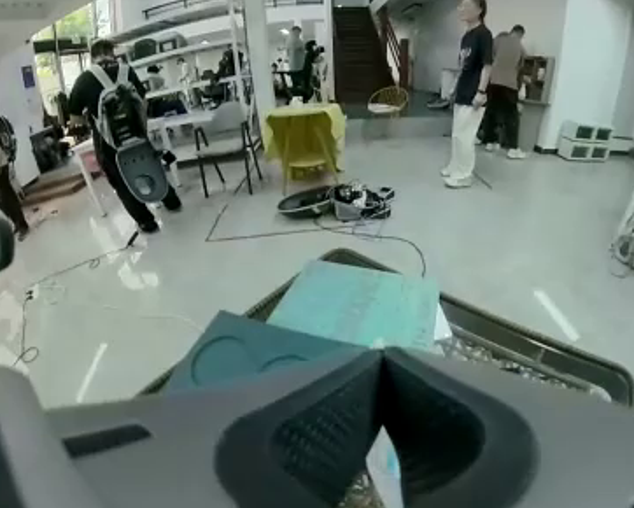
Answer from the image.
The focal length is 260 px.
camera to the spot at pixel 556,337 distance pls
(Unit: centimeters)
89.5 cm.
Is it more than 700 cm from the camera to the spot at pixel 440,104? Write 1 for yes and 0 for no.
0
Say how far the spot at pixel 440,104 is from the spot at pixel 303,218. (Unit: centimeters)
391.3 cm.
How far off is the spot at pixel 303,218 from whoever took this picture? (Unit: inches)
79.0 in.
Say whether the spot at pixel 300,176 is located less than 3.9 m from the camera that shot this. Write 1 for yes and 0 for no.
1
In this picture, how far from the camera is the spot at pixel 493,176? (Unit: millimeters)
2212 mm.
